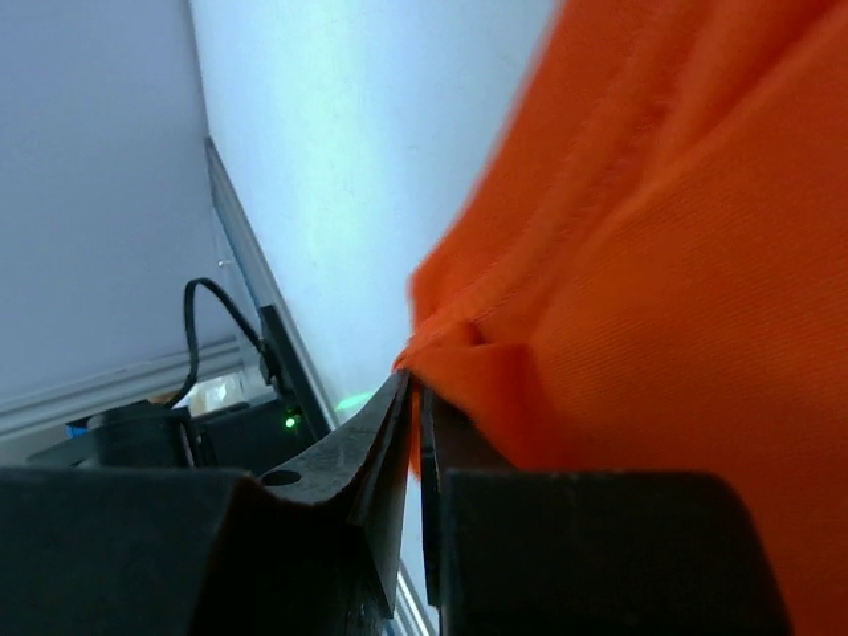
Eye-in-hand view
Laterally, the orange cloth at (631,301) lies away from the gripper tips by 35mm to the right.
